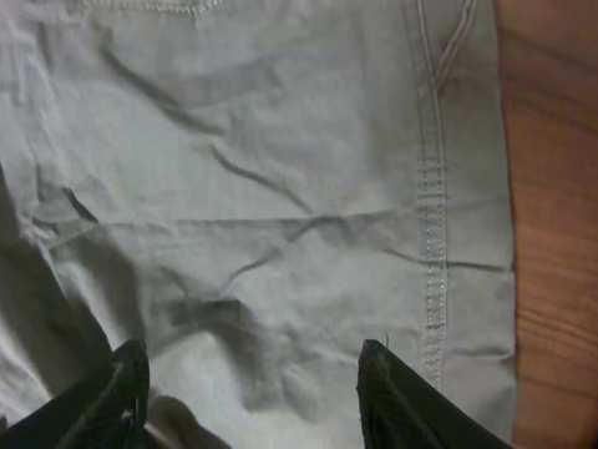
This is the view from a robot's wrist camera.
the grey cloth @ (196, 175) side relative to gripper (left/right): left
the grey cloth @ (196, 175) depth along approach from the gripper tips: 0.170 m
